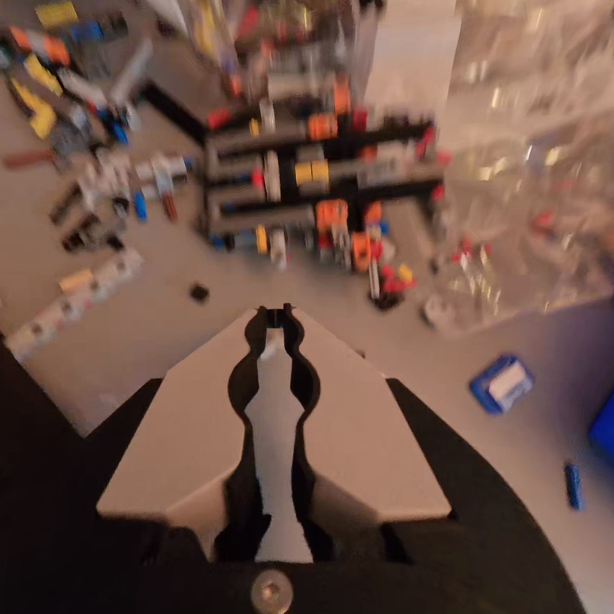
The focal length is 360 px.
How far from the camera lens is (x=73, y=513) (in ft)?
0.183

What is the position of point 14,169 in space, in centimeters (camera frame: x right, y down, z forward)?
(-15.5, -7.2, 18.3)

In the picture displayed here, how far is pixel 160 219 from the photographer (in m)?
0.196

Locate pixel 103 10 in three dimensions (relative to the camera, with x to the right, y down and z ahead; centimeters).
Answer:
(-12.6, -17.8, 22.7)

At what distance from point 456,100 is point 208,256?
19.1cm

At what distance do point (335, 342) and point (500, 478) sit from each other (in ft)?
0.179

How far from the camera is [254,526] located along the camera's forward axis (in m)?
0.159

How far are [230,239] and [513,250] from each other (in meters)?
0.162

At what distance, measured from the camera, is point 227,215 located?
0.191 m

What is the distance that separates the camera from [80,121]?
0.186 meters

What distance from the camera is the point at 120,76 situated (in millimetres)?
217

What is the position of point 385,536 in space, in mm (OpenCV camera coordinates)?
(13, 39, 59)

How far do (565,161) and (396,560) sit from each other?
0.288m

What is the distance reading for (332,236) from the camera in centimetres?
19.1

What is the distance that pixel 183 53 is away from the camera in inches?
9.19

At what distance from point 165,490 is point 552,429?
233 millimetres

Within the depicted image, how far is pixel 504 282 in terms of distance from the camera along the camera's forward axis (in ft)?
0.698

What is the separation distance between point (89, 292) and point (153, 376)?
0.167ft
